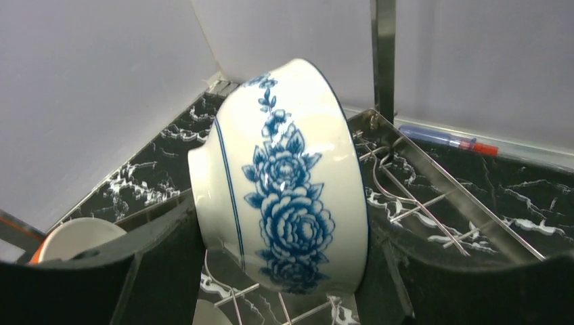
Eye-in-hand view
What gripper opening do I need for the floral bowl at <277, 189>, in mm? roughly 64 mm
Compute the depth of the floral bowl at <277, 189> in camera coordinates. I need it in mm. roughly 98 mm
